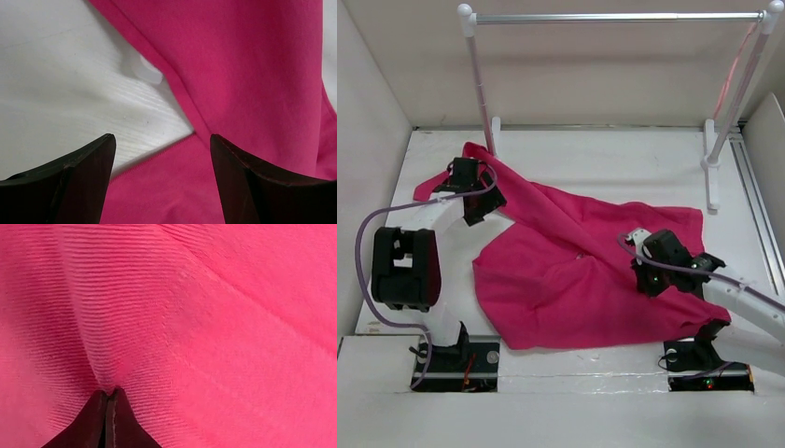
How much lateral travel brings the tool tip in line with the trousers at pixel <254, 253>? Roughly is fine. right 48 millimeters
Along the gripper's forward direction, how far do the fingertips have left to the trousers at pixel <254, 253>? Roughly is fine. approx. 27 millimeters
